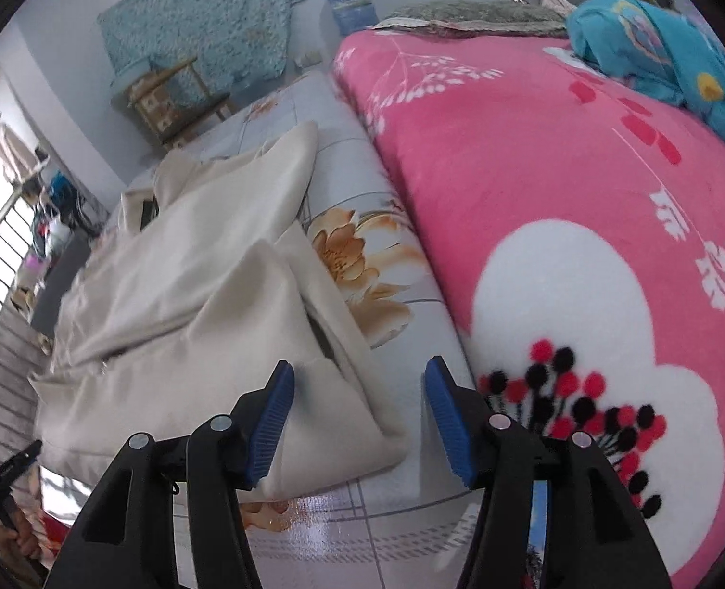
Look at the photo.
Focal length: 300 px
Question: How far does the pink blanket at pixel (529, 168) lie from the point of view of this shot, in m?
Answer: 0.150 m.

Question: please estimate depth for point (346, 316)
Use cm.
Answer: 14.4 cm.

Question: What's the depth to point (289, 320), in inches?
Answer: 5.7 in.

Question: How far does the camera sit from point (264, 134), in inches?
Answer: 14.8 in.

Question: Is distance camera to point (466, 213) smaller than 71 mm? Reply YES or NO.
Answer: NO.

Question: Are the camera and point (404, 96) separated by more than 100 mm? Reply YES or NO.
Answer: YES.

